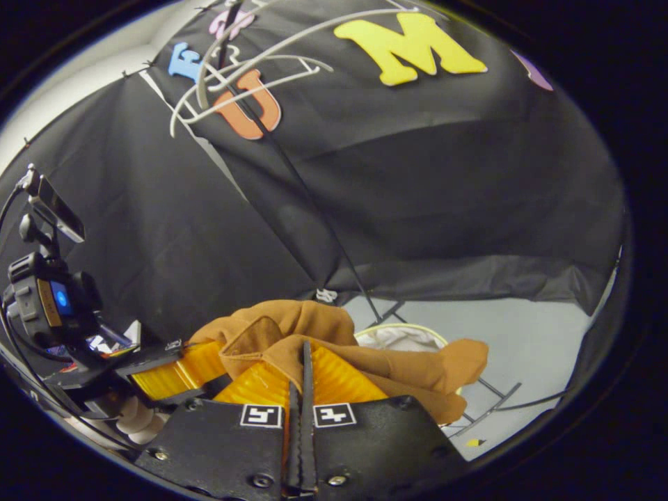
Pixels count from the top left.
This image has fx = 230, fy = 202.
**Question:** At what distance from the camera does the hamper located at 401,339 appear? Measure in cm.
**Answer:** 53.9 cm

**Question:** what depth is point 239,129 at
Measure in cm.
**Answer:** 69.6 cm

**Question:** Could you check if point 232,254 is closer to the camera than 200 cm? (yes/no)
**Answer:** yes

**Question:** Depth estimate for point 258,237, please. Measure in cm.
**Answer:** 96.9 cm

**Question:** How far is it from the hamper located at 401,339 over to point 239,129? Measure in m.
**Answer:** 0.982 m

